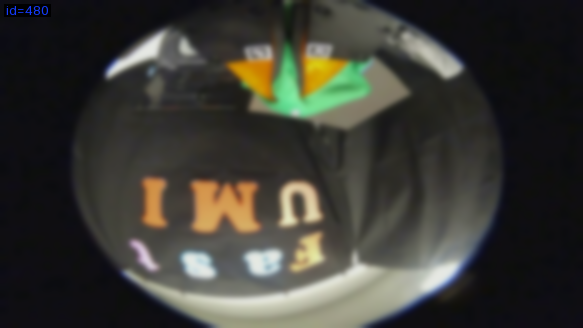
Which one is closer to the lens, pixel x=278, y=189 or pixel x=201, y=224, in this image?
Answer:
pixel x=201, y=224
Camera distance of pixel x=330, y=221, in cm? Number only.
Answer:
93.8
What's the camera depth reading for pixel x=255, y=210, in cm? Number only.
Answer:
75.8
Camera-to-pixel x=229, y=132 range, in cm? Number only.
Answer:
83.3
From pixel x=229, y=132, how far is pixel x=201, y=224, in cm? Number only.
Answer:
63.5
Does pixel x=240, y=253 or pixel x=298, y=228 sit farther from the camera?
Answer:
pixel x=298, y=228
